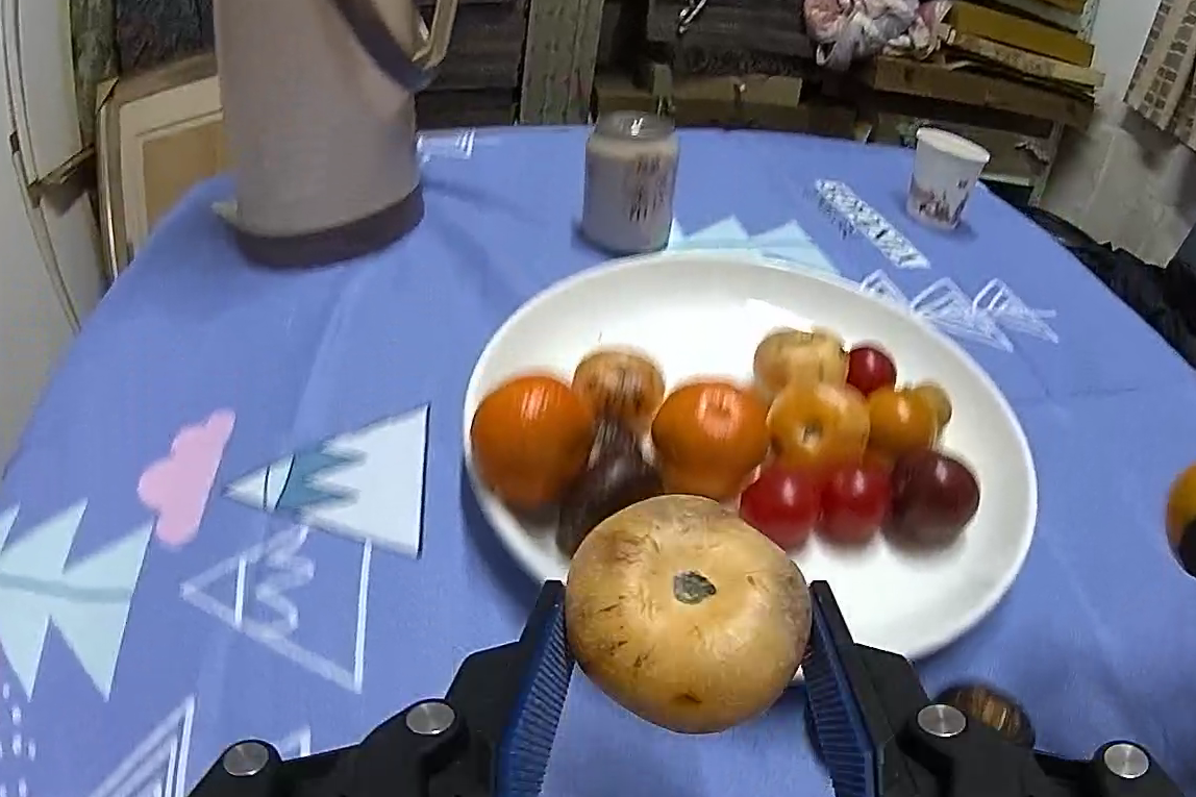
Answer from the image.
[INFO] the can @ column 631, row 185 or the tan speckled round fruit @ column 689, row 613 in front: The tan speckled round fruit
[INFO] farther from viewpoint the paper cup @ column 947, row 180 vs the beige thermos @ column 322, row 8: The paper cup
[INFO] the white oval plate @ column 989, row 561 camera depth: 239 mm
